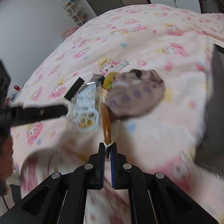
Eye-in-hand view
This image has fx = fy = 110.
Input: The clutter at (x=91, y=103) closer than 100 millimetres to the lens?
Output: No
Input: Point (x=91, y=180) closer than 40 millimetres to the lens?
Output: No
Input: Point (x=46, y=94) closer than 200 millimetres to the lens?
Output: No
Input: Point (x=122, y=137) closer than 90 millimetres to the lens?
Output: No
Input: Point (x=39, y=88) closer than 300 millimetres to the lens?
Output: No
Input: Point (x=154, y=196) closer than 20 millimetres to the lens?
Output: No
